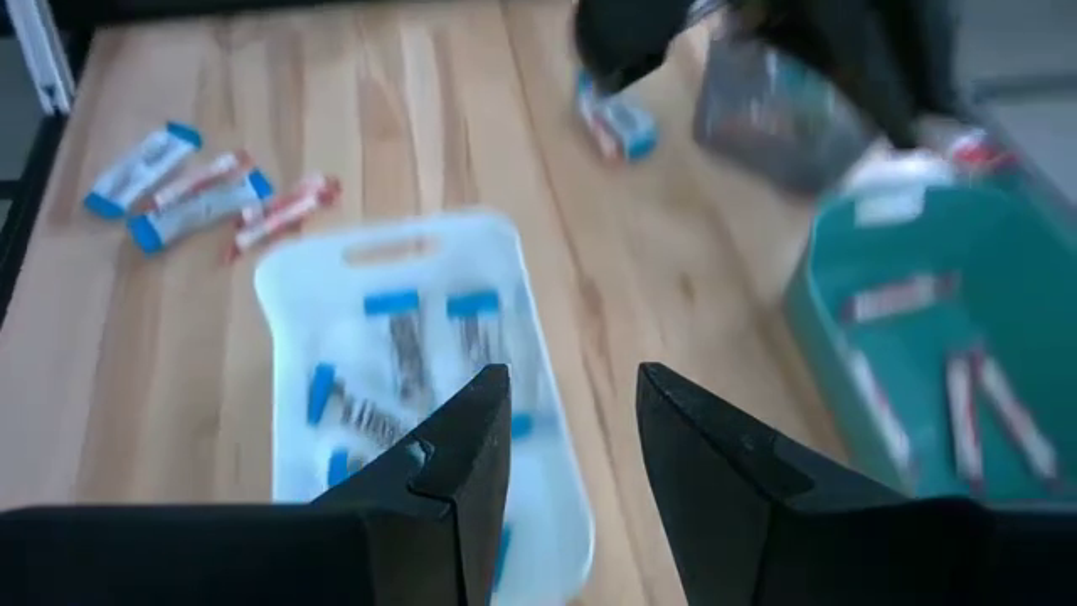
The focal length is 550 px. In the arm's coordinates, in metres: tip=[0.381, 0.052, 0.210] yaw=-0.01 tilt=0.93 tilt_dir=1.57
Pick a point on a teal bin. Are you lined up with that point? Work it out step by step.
Teal bin: at (985, 236)
Where the gripper would land if lowered straight down: (568, 524)
Offset right in the picture ≈ 0.269 m
Offset up in the picture ≈ 0.171 m
Picture right, in the arm's axes = (cos(yaw), sin(yaw)) = (cos(-0.01), sin(-0.01)) = (1.000, -0.010)
Picture up, in the arm's axes = (-sin(yaw), cos(yaw)) = (0.010, 1.000)
Move = offset right * picture right + offset up * picture up = 0.269 * (1.000, -0.010) + 0.171 * (0.010, 1.000) = (0.271, 0.168) m
New position = tip + move = (0.381, 0.052) + (0.271, 0.168) = (0.652, 0.220) m
Distance to move = sqrt(0.271^2 + 0.168^2) = 0.319 m
Lined up (within 0.02 m)? 0.319 >= 0.02, so no
